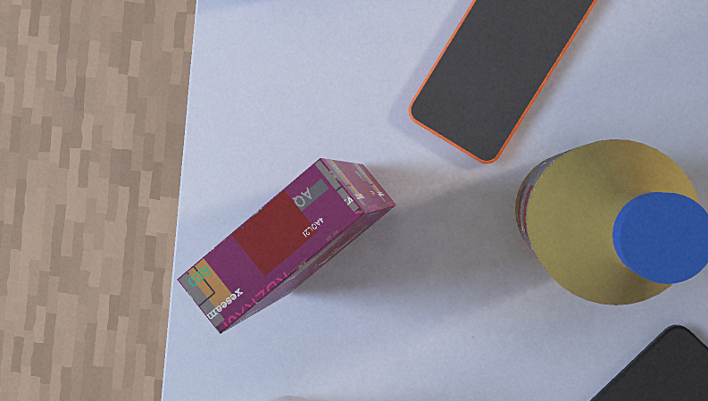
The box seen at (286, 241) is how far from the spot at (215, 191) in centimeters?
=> 18.7
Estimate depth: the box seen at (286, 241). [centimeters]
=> 44.7
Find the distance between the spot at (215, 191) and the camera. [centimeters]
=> 62.1
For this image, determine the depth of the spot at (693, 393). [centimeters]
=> 56.9
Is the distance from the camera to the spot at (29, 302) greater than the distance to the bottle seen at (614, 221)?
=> yes
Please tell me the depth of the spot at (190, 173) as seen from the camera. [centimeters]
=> 62.3
